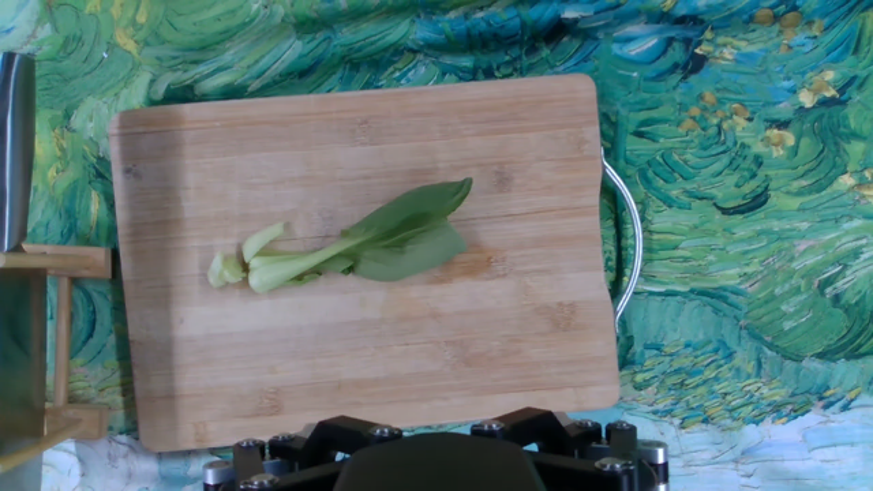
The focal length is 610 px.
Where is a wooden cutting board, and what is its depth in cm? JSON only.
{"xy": [471, 341], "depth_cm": 43.7}
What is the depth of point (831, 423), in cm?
45.8
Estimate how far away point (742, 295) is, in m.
0.456
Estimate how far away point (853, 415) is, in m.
0.459
